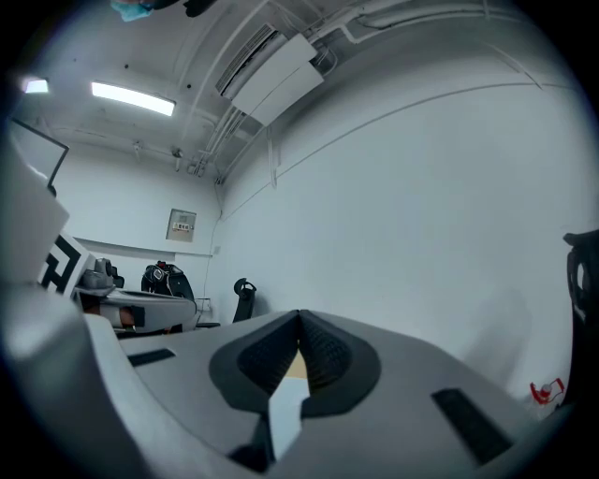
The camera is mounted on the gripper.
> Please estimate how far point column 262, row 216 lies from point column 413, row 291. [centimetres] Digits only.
138.8
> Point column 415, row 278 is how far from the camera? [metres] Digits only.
0.540
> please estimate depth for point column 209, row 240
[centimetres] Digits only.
224.3
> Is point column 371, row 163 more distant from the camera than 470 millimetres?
Yes
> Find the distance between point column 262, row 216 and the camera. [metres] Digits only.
1.449
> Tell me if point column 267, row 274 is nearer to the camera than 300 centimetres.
Yes
